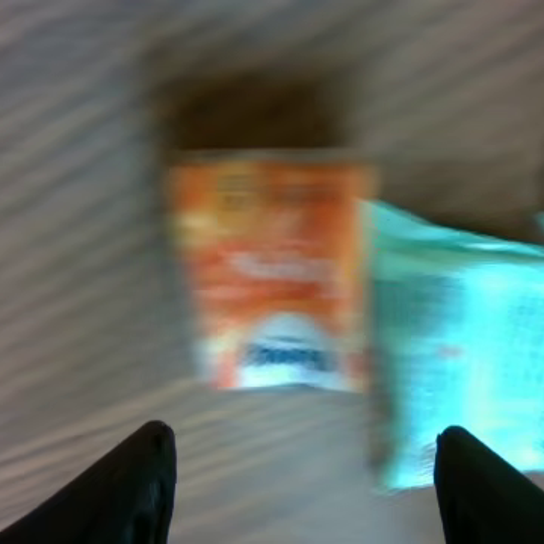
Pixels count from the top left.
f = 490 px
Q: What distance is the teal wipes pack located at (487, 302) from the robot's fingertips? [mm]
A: 84 mm
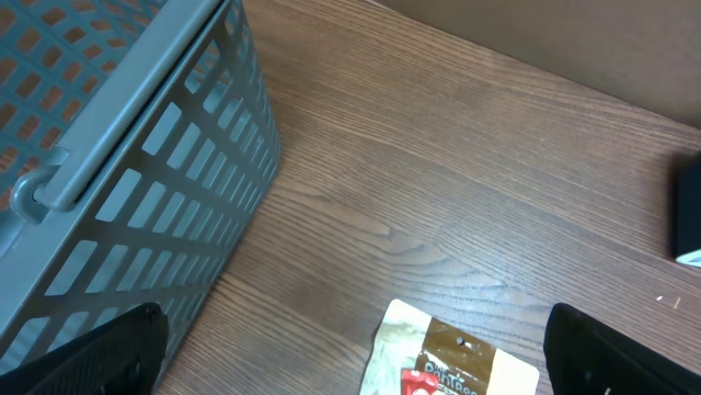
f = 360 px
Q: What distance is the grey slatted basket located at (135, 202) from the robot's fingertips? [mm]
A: 137 mm
